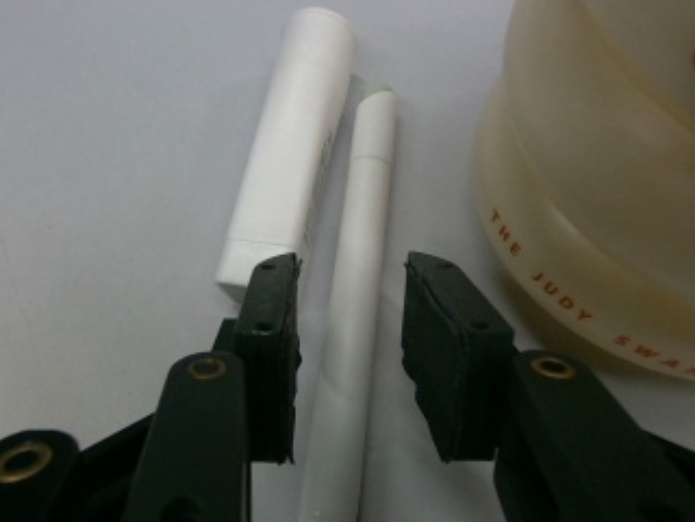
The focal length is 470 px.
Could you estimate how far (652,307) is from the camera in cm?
9.1

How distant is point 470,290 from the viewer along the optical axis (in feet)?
0.283

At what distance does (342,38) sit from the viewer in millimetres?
141

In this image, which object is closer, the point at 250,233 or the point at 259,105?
the point at 250,233

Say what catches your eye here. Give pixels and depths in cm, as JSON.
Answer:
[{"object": "cream cup", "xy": [635, 205], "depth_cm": 7.5}, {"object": "thicker white tube", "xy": [287, 153], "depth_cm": 12.5}, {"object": "thinner white pen", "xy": [357, 294], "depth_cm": 12.0}]

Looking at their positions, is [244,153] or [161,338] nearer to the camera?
[161,338]

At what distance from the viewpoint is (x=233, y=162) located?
0.150 meters

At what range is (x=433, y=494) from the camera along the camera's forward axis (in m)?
0.110

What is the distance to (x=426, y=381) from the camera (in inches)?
3.48

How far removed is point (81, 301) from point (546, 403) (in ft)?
0.409

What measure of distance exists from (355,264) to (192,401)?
2.64 inches

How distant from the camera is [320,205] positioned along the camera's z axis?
0.442ft

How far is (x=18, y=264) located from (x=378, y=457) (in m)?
0.121

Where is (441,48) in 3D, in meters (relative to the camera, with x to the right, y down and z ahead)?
(0.032, -0.073, 0.164)

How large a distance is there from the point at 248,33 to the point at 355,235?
0.323 ft

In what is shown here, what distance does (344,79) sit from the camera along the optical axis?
0.460 ft

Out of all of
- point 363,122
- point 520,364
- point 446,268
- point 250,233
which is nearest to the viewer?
point 520,364

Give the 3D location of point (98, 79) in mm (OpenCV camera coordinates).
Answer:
(-92, -67, 167)
